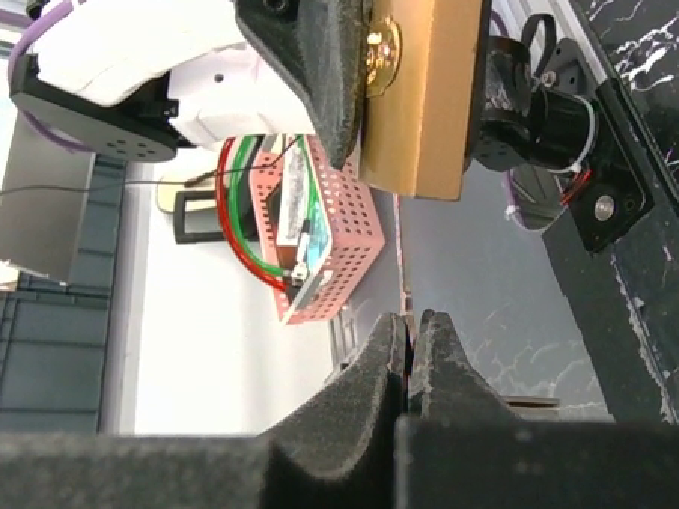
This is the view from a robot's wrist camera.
* **nearer of pixel column 70, row 404 and pixel column 3, row 252:** Pixel column 3, row 252.
* **nearer of pixel column 270, row 378 and pixel column 369, row 113:** Pixel column 369, row 113.
* **nearer of pixel column 369, row 384 and pixel column 113, row 2:** Pixel column 369, row 384.
* **distance camera to pixel column 398, row 24:** 115 millimetres.
* **distance pixel column 398, row 24 to pixel column 369, row 384:** 63 millimetres.
